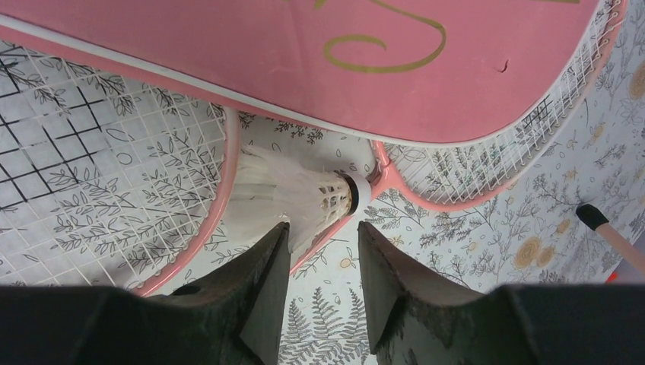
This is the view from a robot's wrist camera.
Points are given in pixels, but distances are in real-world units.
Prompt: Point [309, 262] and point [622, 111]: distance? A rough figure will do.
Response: Looks like 35 centimetres.

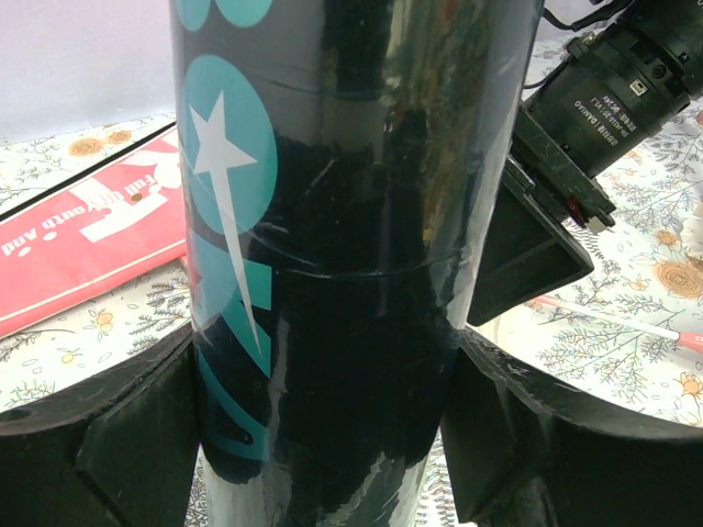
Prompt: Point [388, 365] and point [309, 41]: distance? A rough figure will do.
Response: Looks like 6 centimetres.

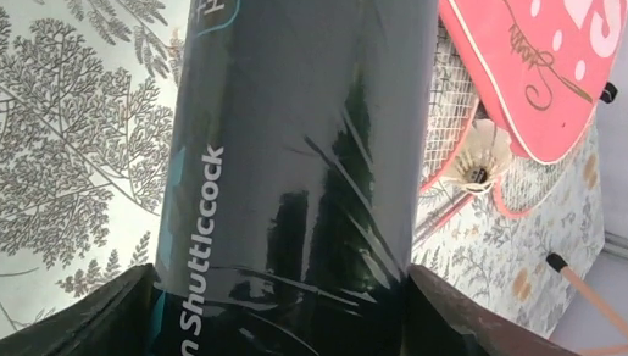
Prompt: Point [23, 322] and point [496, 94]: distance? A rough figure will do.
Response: Looks like 38 centimetres.

